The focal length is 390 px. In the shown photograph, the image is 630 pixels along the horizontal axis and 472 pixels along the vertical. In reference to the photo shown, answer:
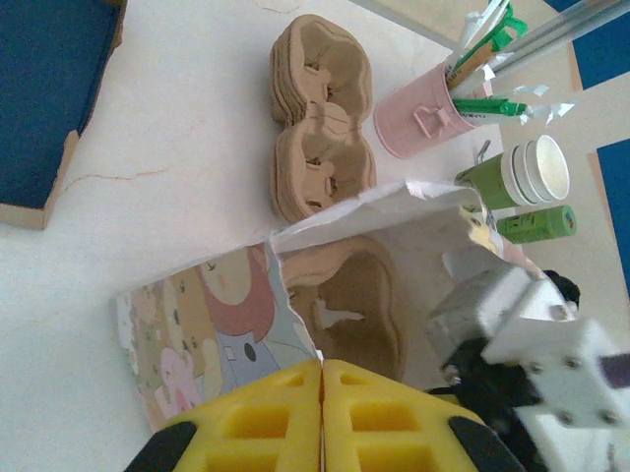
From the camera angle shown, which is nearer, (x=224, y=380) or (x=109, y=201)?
(x=224, y=380)

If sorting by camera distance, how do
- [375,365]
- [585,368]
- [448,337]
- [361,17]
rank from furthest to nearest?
1. [361,17]
2. [375,365]
3. [448,337]
4. [585,368]

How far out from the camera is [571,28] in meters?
0.689

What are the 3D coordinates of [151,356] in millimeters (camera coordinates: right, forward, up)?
(-97, 227, -71)

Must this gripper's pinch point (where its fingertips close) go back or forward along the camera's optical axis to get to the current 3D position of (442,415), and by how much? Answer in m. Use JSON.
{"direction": "back", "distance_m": 0.029}

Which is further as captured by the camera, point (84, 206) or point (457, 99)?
point (457, 99)

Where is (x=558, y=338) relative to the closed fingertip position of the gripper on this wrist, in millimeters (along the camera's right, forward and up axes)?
(59, 2, 9)

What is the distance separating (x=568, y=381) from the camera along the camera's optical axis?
9.1 centimetres

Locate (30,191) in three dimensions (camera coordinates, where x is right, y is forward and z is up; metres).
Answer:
(-0.208, 0.279, 0.032)

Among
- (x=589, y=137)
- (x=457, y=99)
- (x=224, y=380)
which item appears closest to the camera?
(x=224, y=380)

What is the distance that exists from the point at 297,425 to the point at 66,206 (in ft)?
1.006

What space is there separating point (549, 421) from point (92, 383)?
0.982ft

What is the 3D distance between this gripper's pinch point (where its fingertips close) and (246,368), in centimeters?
4.5

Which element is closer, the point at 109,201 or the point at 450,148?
the point at 109,201

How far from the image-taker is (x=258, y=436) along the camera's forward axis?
0.072 meters

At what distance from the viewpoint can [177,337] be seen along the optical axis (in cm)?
18.2

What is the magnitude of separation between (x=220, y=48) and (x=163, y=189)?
172mm

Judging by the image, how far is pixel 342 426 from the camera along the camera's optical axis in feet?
0.205

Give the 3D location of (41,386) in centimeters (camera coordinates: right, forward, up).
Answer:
(-19.2, 26.8, -10.6)

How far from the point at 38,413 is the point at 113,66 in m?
0.282

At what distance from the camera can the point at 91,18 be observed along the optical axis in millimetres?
325

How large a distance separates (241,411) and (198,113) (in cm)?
35.7

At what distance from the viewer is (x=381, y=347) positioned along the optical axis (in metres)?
0.214

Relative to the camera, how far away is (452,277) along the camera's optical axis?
17.7 centimetres

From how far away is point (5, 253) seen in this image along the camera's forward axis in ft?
0.888

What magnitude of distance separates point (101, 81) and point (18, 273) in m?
0.172

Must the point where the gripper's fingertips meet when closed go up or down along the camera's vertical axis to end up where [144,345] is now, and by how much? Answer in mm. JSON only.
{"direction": "down", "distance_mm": 33}
